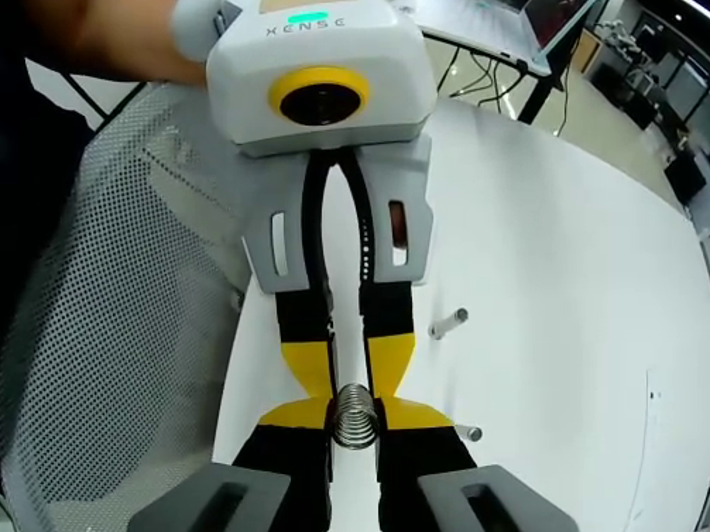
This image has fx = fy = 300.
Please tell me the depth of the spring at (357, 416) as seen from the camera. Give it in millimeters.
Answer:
102 millimeters
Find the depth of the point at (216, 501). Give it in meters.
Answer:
0.044 meters
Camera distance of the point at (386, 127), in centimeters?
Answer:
9.5 centimeters
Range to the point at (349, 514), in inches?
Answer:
7.4 inches
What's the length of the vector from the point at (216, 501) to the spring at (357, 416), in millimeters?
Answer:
66 millimeters
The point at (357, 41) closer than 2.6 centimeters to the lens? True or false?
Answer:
false
